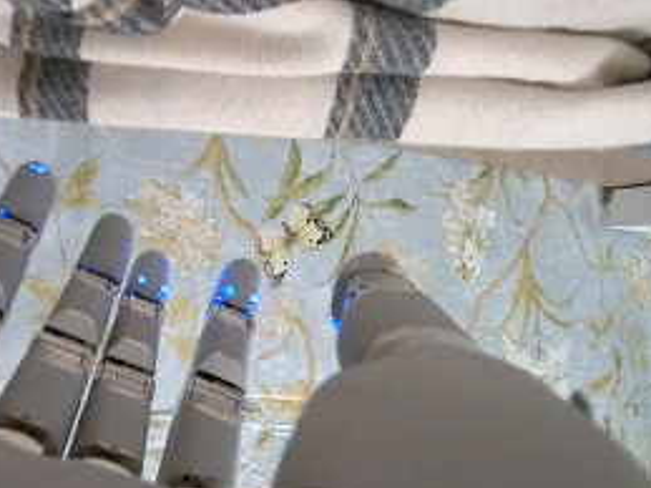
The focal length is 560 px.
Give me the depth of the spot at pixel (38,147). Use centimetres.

Looks like 41.1 centimetres.

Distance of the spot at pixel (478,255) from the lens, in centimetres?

Somewhere near 70.4 centimetres.

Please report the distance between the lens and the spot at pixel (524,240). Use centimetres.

Its depth is about 75.1 centimetres.

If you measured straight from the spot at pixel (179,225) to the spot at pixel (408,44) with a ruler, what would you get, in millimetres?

Straight line: 263 millimetres.

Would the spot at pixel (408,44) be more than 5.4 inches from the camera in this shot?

yes

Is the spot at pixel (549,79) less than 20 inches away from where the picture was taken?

yes

